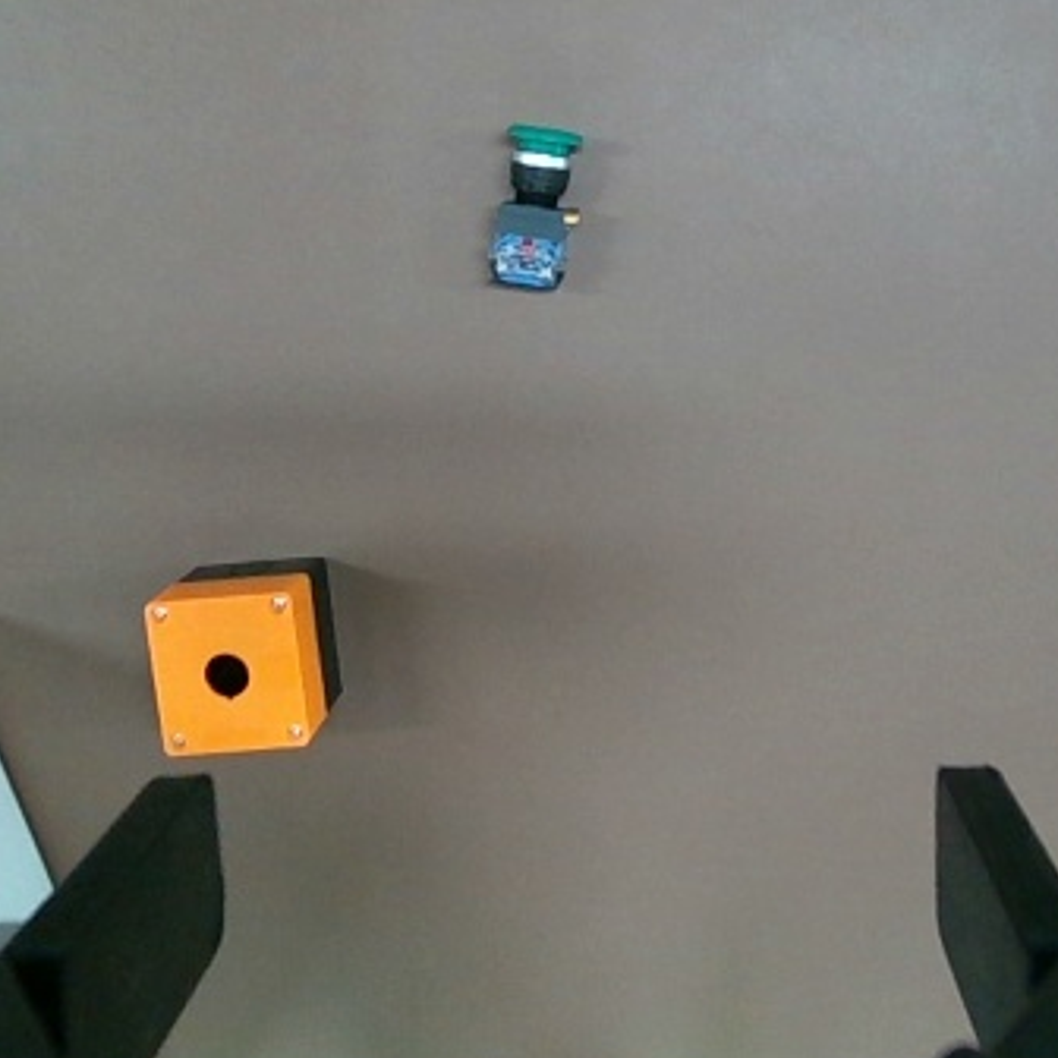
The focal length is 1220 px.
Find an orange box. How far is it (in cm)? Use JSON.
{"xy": [244, 640], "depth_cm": 58.1}
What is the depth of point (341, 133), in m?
0.614
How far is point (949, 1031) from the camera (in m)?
0.666
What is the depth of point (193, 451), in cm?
63.3
